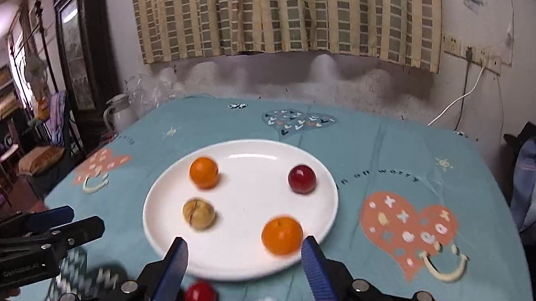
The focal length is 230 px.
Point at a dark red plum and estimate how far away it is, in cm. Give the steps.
Location: (302, 178)
Edges: (302, 164), (302, 194)
Size in pixels = 194 − 164 = 30 px
True size ≈ 4.1 cm
Depth = focal length × true size / size in pixels = 230 × 4.1 / 30 = 31.4 cm
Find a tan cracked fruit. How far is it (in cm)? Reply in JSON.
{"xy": [199, 214], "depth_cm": 27.3}
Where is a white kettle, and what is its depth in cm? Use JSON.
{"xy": [120, 114], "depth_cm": 91.8}
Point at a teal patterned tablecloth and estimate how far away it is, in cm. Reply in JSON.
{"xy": [381, 163], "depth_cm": 34.6}
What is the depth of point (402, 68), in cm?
71.1
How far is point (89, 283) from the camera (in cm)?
23.0
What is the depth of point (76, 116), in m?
1.483
